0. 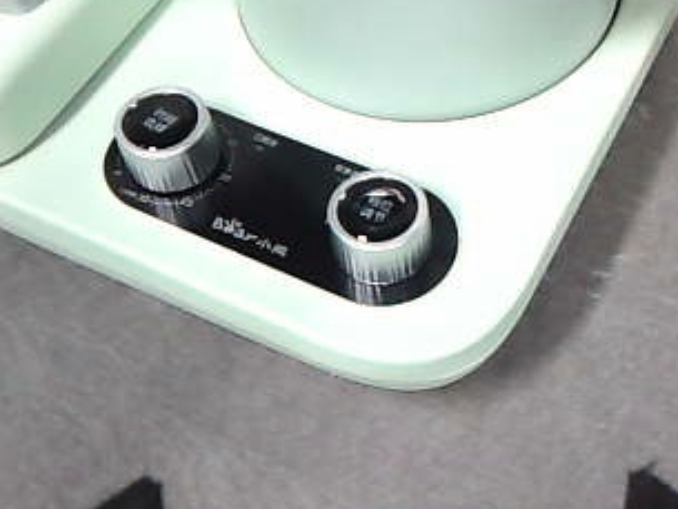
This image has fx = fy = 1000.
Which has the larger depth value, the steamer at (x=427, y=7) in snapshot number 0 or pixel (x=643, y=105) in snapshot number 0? Looks like pixel (x=643, y=105) in snapshot number 0.
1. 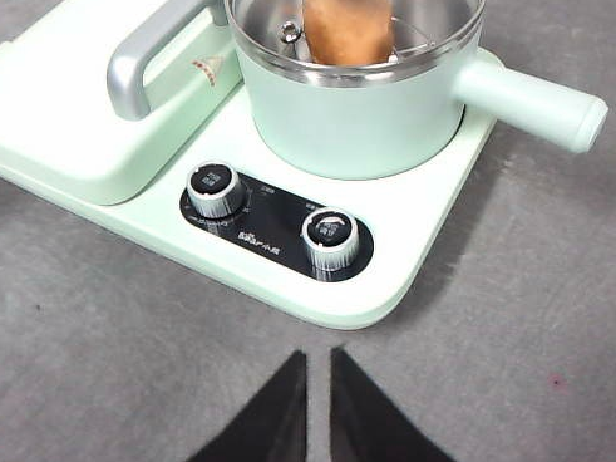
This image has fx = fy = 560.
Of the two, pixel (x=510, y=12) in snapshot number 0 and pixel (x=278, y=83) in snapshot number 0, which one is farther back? It would be pixel (x=278, y=83) in snapshot number 0.
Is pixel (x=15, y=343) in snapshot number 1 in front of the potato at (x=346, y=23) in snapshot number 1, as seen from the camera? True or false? false
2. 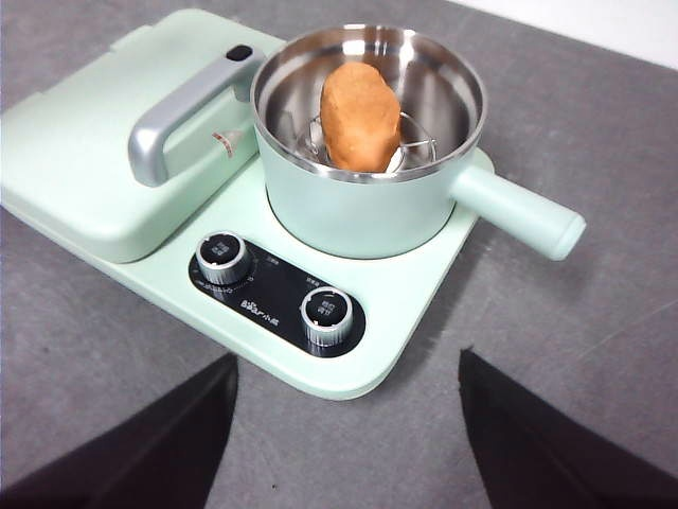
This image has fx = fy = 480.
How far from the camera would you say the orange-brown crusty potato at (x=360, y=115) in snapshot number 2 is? Somewhere near 0.308 metres.
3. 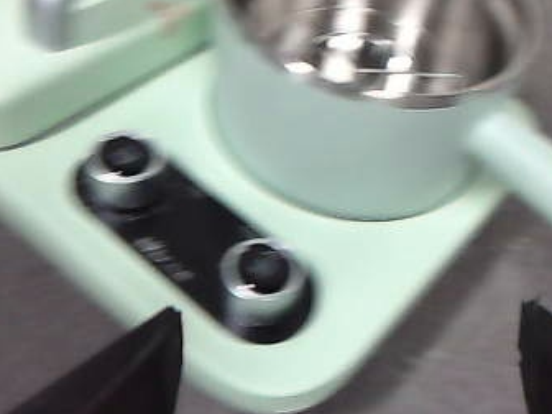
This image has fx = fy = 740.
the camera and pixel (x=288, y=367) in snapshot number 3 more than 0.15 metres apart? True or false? true
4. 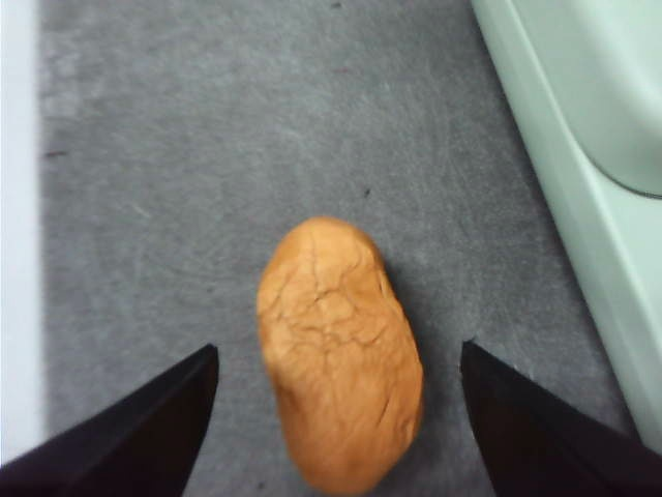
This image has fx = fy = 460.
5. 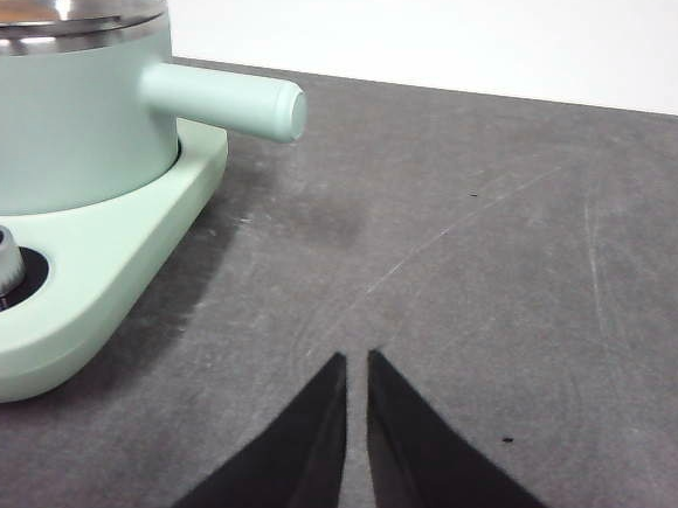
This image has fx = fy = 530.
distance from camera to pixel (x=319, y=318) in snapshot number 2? Pixel (x=319, y=318) in snapshot number 2 sits about 0.298 metres away.
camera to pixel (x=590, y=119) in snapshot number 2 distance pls 0.537 metres, roughly.
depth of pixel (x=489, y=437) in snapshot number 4 The camera is 0.103 metres from pixel (x=489, y=437) in snapshot number 4.
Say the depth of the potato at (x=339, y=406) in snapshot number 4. About 0.139 metres.
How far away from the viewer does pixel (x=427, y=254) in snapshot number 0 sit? It's roughly 0.333 metres from the lens.
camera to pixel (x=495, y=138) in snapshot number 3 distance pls Estimated at 0.329 metres.
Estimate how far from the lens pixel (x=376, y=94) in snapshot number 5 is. It's about 0.656 metres away.
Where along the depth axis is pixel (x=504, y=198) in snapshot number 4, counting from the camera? The camera is 0.216 metres from pixel (x=504, y=198) in snapshot number 4.
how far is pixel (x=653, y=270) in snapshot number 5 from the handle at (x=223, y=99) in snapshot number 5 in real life 0.319 metres or so.
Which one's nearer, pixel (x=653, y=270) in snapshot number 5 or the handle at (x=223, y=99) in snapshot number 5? The handle at (x=223, y=99) in snapshot number 5 sits closer.
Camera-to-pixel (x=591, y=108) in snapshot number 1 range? Maybe 0.303 metres.
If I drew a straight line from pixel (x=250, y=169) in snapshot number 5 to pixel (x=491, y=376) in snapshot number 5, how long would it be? Around 0.275 metres, point to point.
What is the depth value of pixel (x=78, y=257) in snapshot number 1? Approximately 0.428 metres.
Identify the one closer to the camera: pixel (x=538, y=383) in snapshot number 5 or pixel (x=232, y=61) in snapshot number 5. It's pixel (x=538, y=383) in snapshot number 5.
